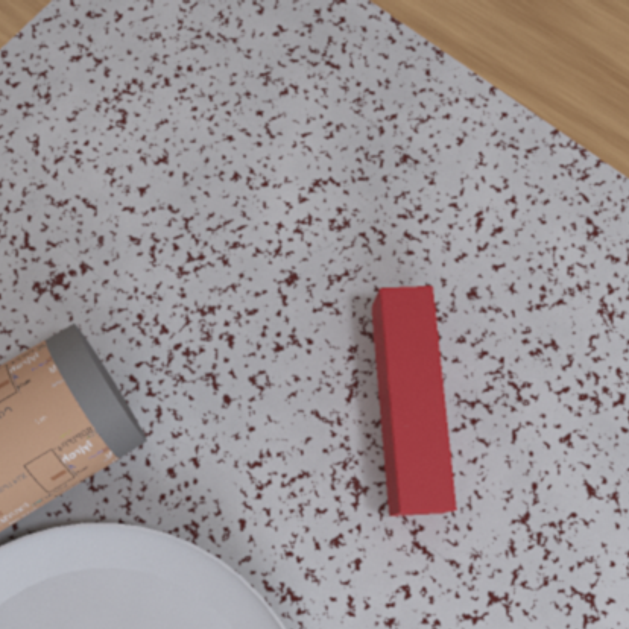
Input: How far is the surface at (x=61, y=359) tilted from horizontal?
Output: about 21 degrees
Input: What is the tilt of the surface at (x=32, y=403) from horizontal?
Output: about 0 degrees
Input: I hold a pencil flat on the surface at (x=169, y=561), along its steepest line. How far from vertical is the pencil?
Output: about 54 degrees
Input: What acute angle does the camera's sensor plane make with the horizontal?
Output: about 19 degrees
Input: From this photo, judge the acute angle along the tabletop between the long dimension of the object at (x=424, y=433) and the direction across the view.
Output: about 86 degrees
